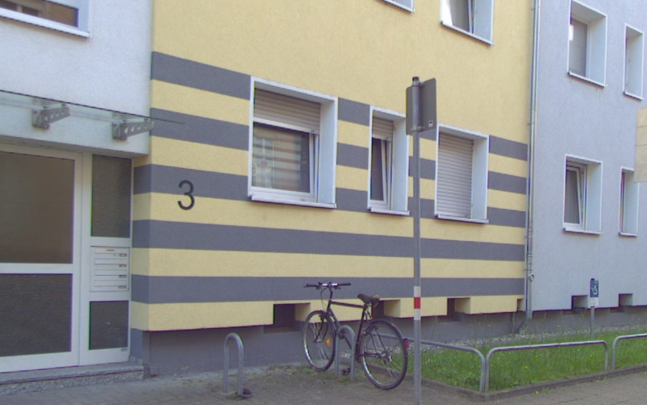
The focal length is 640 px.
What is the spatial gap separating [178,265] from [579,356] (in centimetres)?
511

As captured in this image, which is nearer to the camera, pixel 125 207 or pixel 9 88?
pixel 9 88

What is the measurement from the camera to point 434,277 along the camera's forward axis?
931 centimetres

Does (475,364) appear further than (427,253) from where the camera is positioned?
No

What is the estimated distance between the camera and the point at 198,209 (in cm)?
696

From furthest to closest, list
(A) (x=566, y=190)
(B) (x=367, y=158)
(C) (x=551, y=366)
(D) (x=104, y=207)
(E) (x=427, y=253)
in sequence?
(A) (x=566, y=190) > (E) (x=427, y=253) > (B) (x=367, y=158) > (C) (x=551, y=366) > (D) (x=104, y=207)

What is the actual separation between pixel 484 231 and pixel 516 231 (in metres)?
0.88

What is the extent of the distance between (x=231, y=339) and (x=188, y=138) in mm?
2247

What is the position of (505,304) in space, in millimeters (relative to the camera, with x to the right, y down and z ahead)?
(3032, 1624, 10368)

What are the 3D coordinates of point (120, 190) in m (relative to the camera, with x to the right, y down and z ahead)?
(-2.17, -0.12, 6.95)

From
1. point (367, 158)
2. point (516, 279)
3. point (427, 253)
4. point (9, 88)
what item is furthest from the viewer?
point (516, 279)

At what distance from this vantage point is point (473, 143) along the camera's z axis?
34.1 feet

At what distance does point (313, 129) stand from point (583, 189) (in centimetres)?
687

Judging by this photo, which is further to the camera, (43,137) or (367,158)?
(367,158)

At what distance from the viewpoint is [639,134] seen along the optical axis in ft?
29.2

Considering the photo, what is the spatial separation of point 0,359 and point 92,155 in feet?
6.92

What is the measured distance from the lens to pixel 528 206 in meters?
10.8

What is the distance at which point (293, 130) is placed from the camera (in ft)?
27.6

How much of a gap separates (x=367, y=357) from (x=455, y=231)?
3502mm

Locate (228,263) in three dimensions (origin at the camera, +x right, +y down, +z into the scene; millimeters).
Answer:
(-1067, 660, 7147)

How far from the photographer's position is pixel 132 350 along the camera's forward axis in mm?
6813

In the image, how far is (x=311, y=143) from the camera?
27.8 ft

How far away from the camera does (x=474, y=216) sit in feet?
32.2
